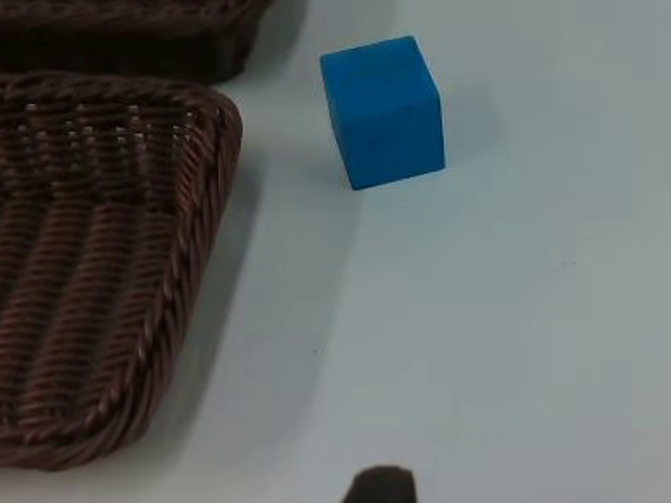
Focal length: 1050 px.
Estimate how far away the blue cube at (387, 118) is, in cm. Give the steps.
Real size: about 6.6 cm
Edges: (370, 45), (401, 177)
Apparent size = sqrt((401 - 370)^2 + (177 - 45)^2) = 136 px
Distance from the camera = focal length * real size / apparent size = 1050 * 6.6 / 136 = 51.0 cm
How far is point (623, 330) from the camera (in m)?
0.46
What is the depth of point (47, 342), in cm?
45.7
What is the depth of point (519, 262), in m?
0.49
